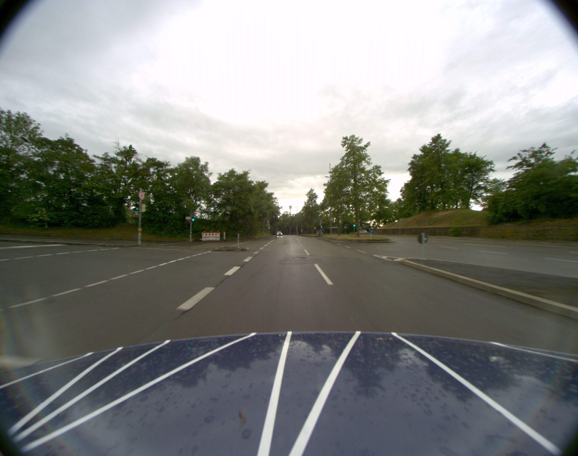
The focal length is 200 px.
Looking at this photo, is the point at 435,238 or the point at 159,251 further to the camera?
the point at 435,238

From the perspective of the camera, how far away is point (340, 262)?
892 cm

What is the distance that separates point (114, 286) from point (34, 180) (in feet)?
102

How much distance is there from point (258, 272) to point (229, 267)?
68.4 inches

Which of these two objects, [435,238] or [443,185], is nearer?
[435,238]

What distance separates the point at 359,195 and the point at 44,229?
32.4 meters

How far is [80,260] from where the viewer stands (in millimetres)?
8618

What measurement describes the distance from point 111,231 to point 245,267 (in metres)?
23.4

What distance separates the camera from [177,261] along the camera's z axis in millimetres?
9544

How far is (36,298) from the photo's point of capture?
14.9ft

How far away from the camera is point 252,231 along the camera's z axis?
1233 inches

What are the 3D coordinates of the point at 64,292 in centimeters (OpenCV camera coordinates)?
(-555, 153, 499)

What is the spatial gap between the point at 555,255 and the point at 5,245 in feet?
93.0

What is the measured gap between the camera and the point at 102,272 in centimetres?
690

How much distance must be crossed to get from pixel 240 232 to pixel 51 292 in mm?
24477

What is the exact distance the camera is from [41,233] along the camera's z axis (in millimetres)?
20236

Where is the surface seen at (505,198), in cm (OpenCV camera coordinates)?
(2180, -323, 2054)

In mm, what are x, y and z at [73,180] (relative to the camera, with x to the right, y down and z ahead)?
(-22696, -5201, 21262)

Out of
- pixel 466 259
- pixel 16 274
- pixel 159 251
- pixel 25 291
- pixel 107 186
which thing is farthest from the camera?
pixel 107 186

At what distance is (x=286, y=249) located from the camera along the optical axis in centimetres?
1558

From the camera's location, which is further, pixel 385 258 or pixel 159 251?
pixel 159 251

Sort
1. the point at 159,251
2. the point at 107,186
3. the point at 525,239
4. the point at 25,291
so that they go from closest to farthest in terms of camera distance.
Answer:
the point at 25,291 → the point at 159,251 → the point at 525,239 → the point at 107,186

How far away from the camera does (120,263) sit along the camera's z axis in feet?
27.7
